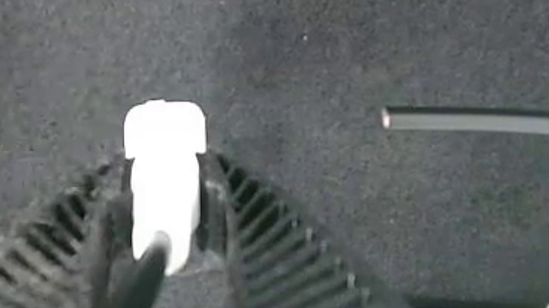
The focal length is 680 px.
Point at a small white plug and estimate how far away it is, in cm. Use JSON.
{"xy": [165, 133], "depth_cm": 12.3}
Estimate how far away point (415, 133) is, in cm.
16.6
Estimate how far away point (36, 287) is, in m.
0.090
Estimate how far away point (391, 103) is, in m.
0.164
